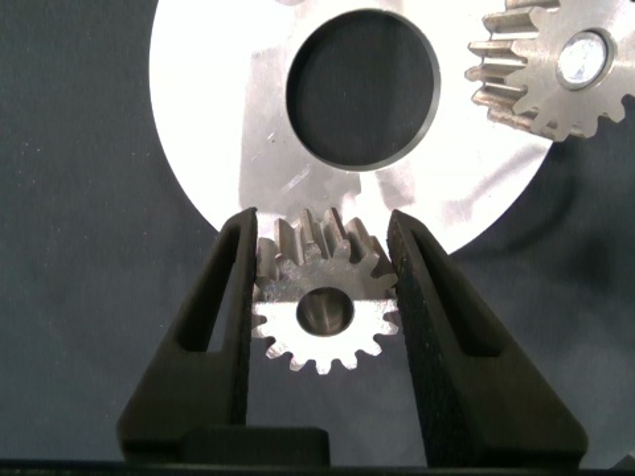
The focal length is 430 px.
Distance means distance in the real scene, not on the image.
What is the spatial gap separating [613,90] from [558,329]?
112 mm

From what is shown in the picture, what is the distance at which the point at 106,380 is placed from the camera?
0.608 ft

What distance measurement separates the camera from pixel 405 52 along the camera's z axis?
142 millimetres

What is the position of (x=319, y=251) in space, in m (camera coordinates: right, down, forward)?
(0.000, 0.004, 0.111)

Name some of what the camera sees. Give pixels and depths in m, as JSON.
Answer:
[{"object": "small silvery planetary gear", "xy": [323, 311], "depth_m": 0.116}, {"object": "white carrier disc", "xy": [233, 119], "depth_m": 0.139}]

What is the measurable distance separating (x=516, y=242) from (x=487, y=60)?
7.6 centimetres

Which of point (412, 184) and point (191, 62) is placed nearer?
point (191, 62)

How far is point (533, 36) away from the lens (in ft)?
0.40

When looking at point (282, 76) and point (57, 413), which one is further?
point (57, 413)

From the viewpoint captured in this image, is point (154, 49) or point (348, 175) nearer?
point (154, 49)

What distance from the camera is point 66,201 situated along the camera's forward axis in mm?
150

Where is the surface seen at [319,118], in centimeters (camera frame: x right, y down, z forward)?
(0.0, -4.1, 14.7)

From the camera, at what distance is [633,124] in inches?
6.47

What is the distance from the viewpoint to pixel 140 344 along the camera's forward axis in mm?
179

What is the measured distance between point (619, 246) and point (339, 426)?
0.483ft

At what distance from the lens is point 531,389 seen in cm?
7.5

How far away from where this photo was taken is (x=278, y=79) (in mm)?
136

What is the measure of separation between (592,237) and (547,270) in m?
0.02
